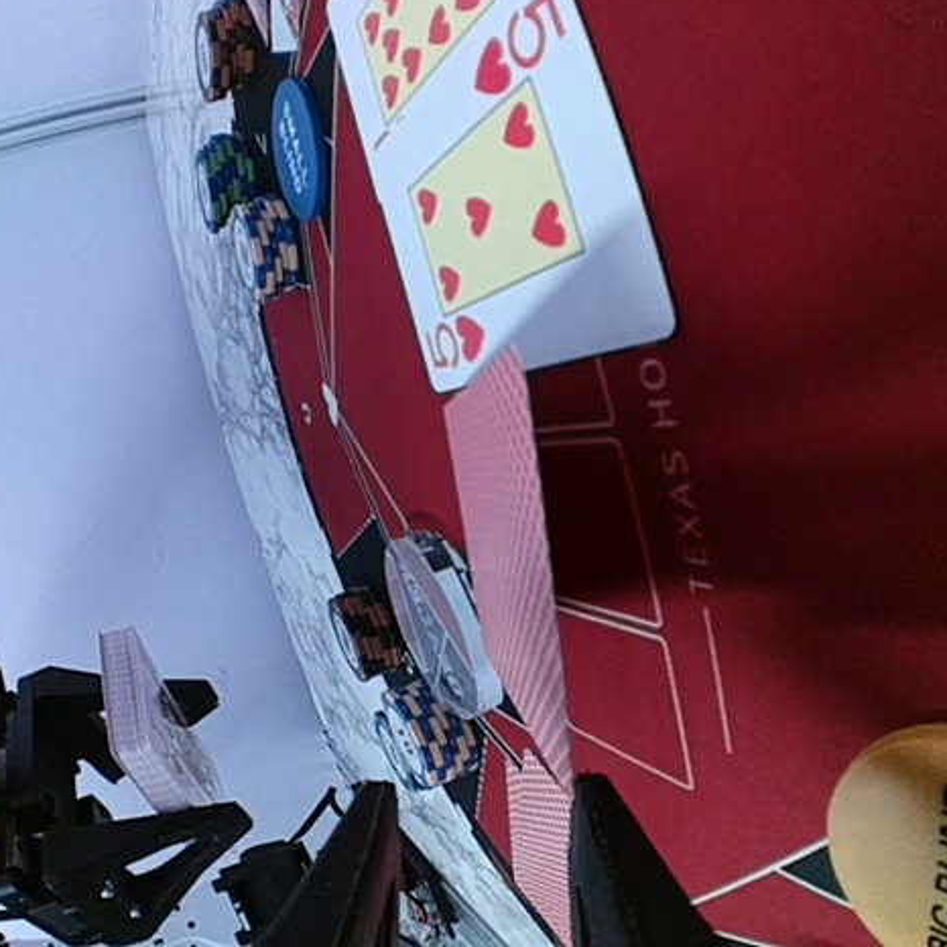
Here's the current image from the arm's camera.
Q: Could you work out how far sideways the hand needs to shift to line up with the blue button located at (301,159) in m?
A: 0.06 to the left
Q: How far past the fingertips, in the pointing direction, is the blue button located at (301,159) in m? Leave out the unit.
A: 0.16
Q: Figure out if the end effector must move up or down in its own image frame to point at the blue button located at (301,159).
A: up
